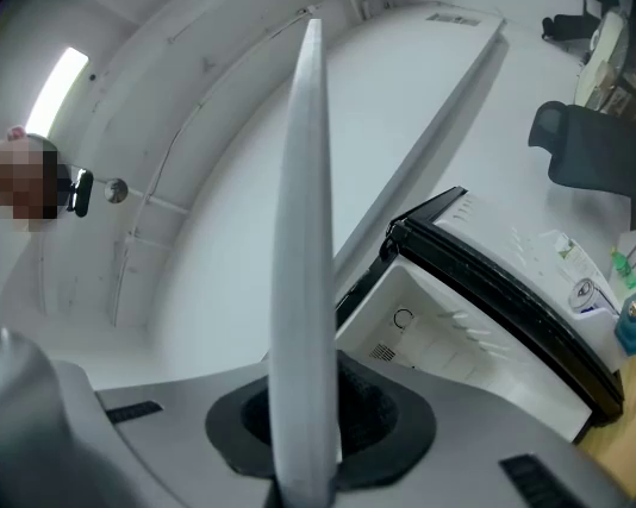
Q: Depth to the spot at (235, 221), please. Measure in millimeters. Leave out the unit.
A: 1163
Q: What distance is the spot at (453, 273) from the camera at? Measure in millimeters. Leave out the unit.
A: 171
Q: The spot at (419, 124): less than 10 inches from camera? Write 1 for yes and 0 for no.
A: 0
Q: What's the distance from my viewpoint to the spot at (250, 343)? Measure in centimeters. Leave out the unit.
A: 90.0
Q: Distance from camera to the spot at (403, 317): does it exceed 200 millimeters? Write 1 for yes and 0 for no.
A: 1
